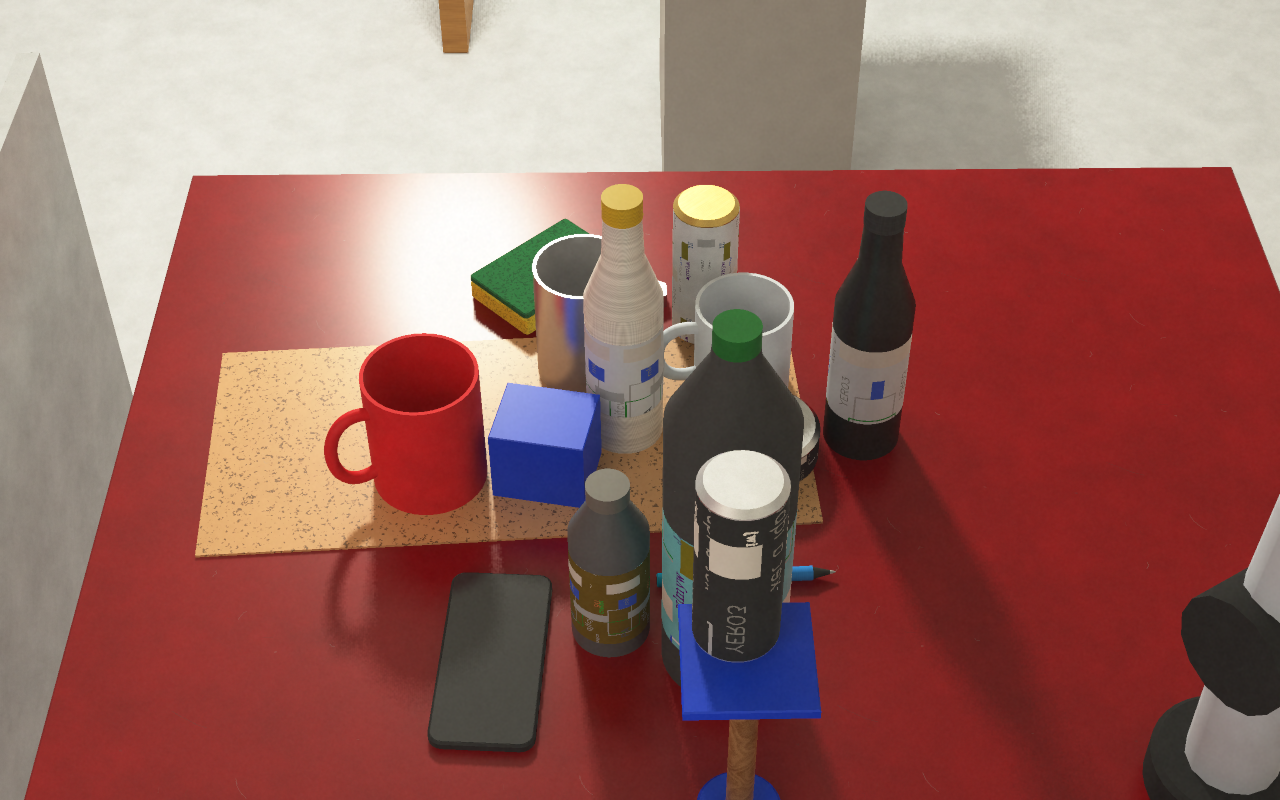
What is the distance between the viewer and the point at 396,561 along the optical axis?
1378mm

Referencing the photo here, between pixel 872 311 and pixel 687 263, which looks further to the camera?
pixel 687 263

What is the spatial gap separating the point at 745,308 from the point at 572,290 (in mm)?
142

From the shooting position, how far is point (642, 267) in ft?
4.422

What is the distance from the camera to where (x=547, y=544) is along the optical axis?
1390 mm

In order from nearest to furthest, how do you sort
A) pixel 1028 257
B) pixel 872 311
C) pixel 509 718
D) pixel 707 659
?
1. pixel 707 659
2. pixel 509 718
3. pixel 872 311
4. pixel 1028 257

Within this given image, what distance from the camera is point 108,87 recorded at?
10.725ft

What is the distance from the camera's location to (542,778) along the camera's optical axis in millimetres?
1241

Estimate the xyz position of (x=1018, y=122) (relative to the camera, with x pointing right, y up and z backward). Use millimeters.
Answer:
(651, 477, -3183)

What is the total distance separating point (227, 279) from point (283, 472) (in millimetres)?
247

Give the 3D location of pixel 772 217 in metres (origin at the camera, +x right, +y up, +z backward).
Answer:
(0.119, 0.165, -1.669)

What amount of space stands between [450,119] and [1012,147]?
96.1 centimetres

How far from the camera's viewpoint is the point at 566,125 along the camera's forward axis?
318.2cm

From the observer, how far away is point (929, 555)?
1380 millimetres

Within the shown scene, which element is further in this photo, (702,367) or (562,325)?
(562,325)

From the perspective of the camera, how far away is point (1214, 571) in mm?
1368

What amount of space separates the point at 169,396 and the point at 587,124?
176.7cm
